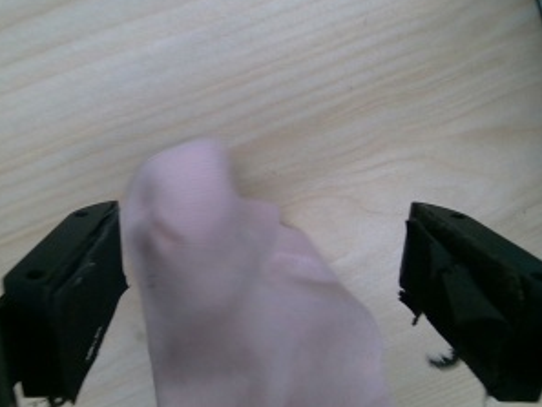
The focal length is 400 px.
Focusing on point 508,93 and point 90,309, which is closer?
point 90,309

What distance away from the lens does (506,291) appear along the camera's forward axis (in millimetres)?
73

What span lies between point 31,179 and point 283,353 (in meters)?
0.123

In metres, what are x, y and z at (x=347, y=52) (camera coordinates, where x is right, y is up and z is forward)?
(0.031, 0.063, 0.168)

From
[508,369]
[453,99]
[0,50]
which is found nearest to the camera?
[508,369]

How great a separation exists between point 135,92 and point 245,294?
3.65 inches

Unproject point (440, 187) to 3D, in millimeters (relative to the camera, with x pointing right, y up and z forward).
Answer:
(72, 7, 178)

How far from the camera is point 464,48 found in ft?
0.573

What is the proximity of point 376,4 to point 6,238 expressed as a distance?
0.182m

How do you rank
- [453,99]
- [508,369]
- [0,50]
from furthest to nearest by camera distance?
1. [453,99]
2. [0,50]
3. [508,369]

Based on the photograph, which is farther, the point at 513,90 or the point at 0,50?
the point at 513,90

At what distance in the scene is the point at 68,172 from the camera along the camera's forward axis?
0.511 ft

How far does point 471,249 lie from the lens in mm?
81

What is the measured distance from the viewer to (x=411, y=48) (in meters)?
0.172

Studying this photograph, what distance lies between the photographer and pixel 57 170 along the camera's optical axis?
0.509 ft

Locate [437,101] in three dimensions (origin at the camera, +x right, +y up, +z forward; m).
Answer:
(0.069, 0.043, 0.175)

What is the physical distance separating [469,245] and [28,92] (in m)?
0.164

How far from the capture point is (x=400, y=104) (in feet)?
0.567

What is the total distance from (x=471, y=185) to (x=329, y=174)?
0.062 m

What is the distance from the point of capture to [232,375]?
0.147m

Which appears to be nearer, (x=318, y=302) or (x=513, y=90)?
(x=318, y=302)

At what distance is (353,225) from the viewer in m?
0.174

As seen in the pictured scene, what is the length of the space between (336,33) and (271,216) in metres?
0.080
